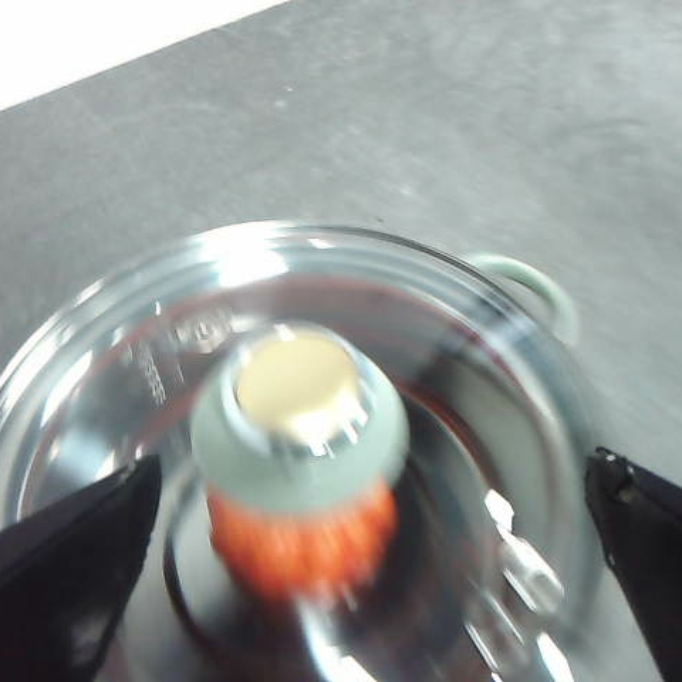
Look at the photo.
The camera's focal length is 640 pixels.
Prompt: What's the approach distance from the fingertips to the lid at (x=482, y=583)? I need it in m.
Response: 0.117

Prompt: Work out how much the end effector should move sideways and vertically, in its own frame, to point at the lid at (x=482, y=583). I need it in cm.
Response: 4.7 to the right, 12.9 down

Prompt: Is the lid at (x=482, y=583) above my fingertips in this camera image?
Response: no

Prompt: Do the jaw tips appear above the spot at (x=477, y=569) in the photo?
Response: yes

